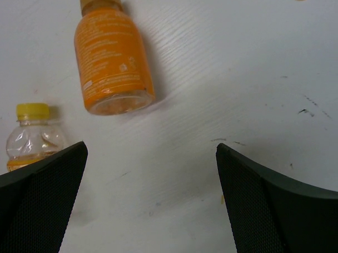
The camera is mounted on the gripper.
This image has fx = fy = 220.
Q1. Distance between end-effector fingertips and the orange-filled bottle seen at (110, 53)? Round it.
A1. 3 inches.

